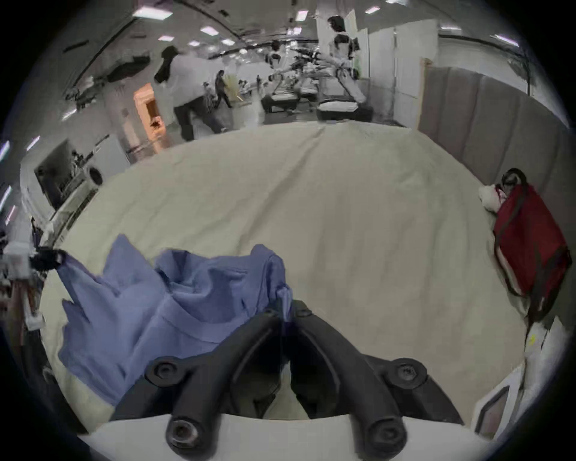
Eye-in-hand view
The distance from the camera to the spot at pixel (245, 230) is 24.8cm.
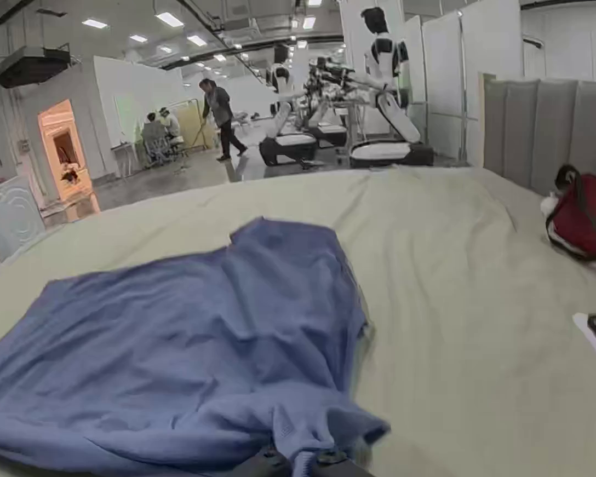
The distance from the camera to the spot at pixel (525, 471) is 14.7cm.
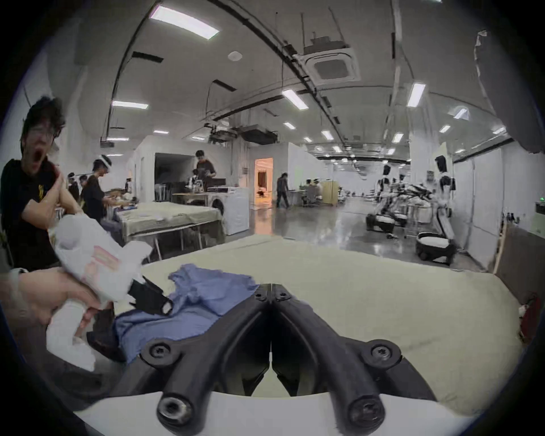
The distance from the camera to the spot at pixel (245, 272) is 71.2cm.
